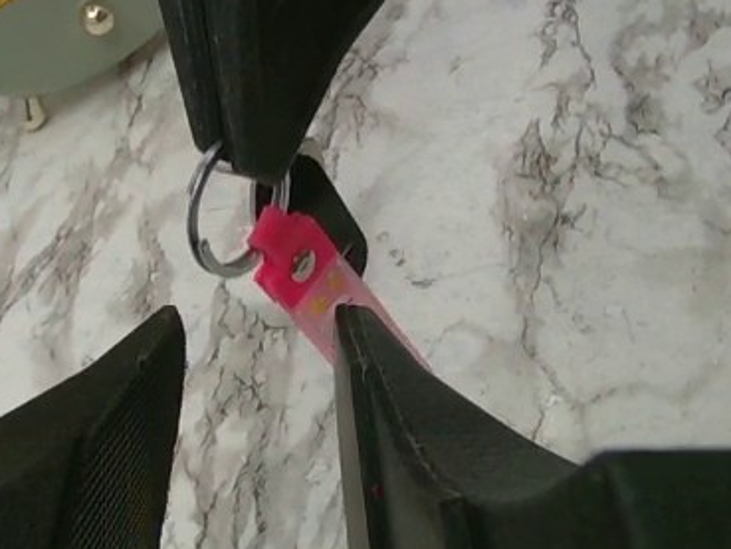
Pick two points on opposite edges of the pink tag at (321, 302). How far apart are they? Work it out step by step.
Actual span ≈ 1.9 cm
Opposite edges: (295, 323), (357, 274)
Span in the image = √((357 − 295)² + (323 − 274)²) = 79 px
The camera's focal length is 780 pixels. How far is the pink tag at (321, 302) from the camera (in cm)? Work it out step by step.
Depth = focal length × actual span / span in the image = 780 × 1.9 / 79 = 18.8 cm
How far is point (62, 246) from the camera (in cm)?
46.7
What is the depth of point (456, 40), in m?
0.459
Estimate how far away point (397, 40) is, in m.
0.478
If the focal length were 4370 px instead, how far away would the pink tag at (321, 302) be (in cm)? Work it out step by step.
Depth = focal length × actual span / span in the image = 4370 × 1.9 / 79 = 105.1 cm
